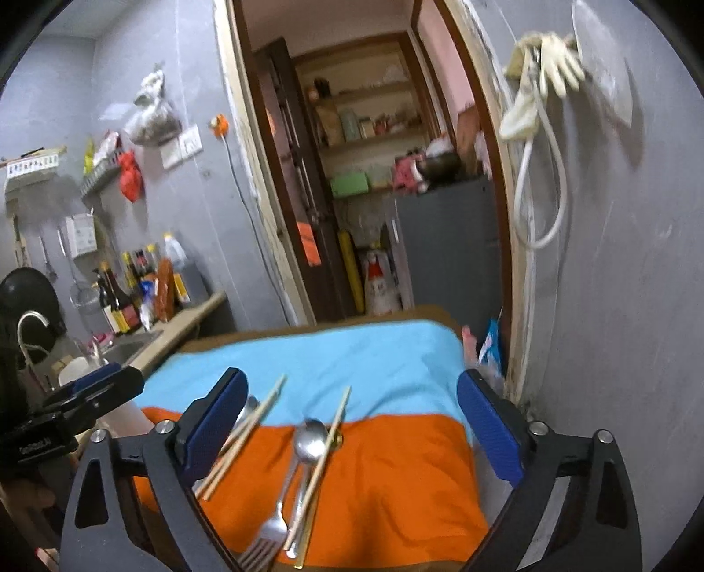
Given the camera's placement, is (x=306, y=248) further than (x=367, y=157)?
No

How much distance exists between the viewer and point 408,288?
1.252 metres

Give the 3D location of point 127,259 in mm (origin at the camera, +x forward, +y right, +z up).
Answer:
(774, -851, 134)

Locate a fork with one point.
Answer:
[269,533]

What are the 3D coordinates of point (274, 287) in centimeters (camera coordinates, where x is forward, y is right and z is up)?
(81.4, -23.2, 2.2)

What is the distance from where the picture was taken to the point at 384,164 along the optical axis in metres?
1.826

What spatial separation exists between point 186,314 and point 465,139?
1390 mm

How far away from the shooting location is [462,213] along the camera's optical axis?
0.997 meters

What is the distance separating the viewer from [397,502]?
164mm

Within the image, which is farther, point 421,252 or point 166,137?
point 421,252

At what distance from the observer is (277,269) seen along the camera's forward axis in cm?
79.3

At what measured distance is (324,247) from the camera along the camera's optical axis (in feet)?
5.004

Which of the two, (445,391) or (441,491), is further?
(445,391)

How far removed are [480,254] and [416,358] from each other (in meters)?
0.931

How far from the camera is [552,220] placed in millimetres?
593

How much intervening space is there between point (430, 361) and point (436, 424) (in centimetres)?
8.2

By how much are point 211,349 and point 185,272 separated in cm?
42.9

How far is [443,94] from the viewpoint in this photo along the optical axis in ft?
4.298
